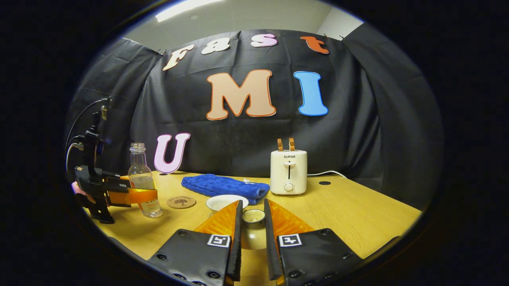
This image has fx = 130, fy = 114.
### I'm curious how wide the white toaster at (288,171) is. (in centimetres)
12.7 centimetres.

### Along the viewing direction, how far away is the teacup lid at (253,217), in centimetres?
11.5 centimetres.

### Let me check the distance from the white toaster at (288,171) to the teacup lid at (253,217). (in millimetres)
312 millimetres.

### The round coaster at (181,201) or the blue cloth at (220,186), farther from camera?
The blue cloth.

